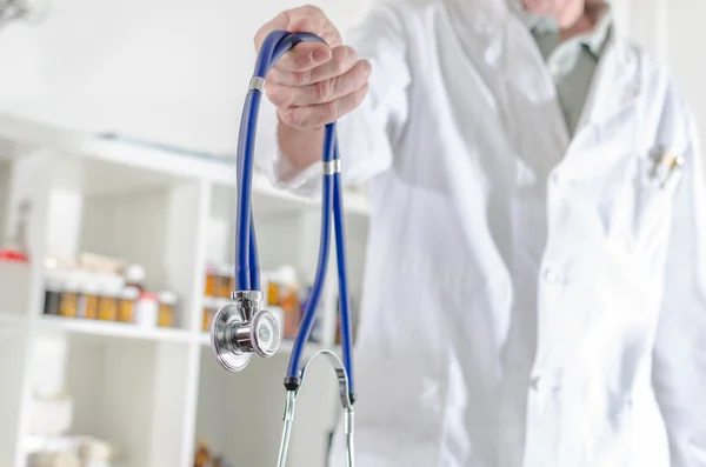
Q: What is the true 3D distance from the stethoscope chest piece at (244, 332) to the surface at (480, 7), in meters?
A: 0.67
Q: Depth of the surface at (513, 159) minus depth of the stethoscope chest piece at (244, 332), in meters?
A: 0.48
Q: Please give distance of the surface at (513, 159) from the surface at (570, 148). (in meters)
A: 0.06
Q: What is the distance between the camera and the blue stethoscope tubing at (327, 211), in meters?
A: 1.07
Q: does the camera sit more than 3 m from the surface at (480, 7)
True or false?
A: false
